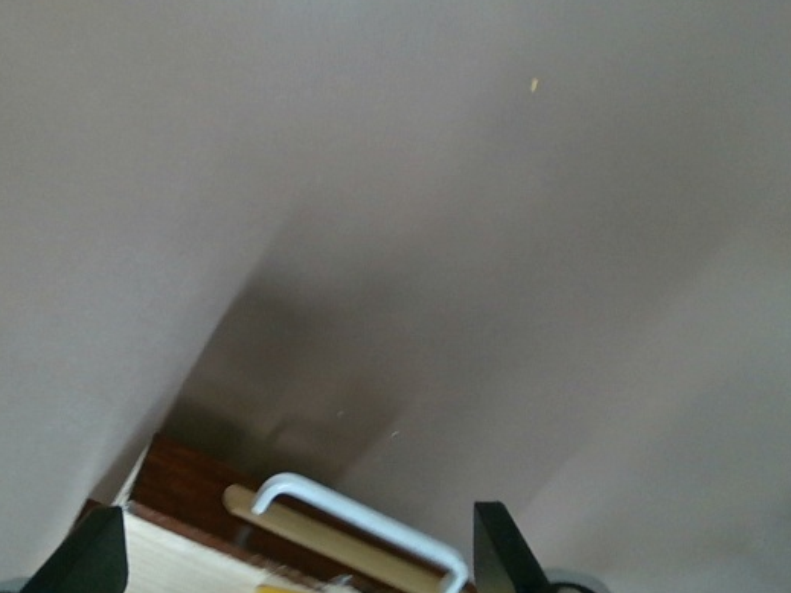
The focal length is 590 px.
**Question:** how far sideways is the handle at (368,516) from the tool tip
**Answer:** Should be 1.3 inches right.

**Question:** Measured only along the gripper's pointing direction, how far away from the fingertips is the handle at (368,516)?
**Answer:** Estimated 9.1 inches.

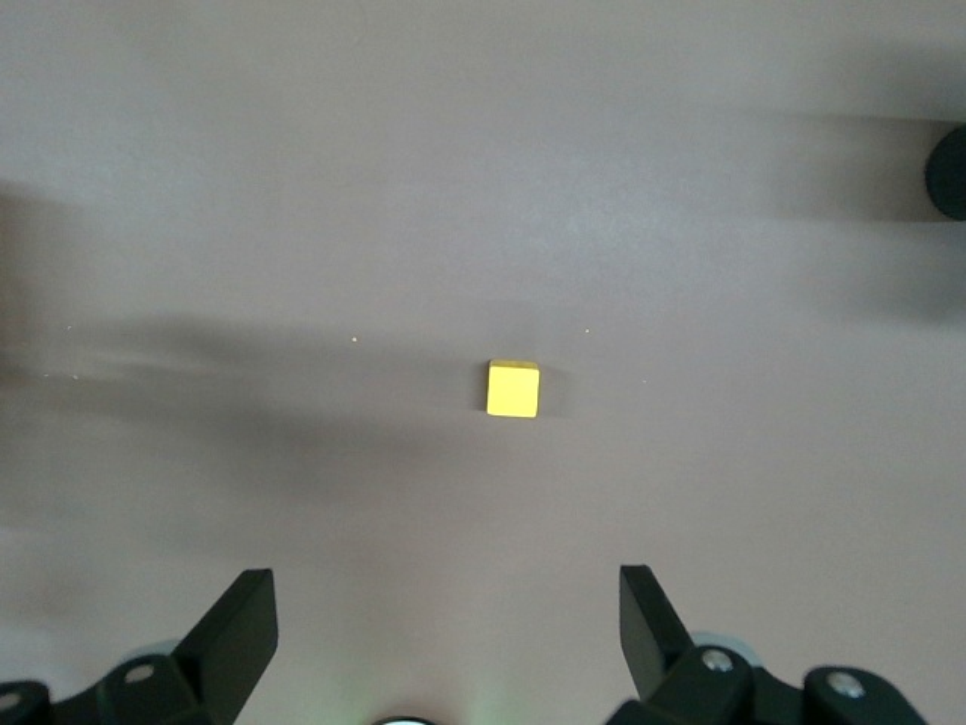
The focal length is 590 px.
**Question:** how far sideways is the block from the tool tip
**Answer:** Should be 1.6 inches right.

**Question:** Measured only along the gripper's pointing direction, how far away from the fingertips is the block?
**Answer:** Estimated 16.3 inches.

